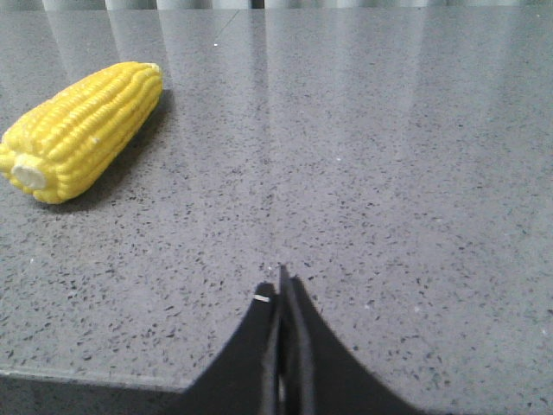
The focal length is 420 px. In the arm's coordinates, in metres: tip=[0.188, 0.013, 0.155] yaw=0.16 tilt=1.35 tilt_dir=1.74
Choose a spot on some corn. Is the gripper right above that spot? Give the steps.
Corn: pixel (62, 144)
Spot straight below the gripper: (293, 410)
Gap right in the picture ~ -0.113 m
Gap up in the picture ~ 0.120 m
Picture right, in the arm's axes = (cos(yaw), sin(yaw)) = (cos(0.16), sin(0.16)) = (0.987, 0.159)
Picture up, in the arm's axes = (-sin(yaw), cos(yaw)) = (-0.159, 0.987)
Move = gap right * picture right + gap up * picture up = -0.113 * (0.987, 0.159) + 0.120 * (-0.159, 0.987) = (-0.131, 0.100) m
Goal = tip + move = (0.188, 0.013) + (-0.131, 0.100) = (0.057, 0.113) m
Length of the move = sqrt((-0.131)**2 + 0.100**2) = 0.165 m
Lined up (within 0.02 m)? 0.165 >= 0.02, so no
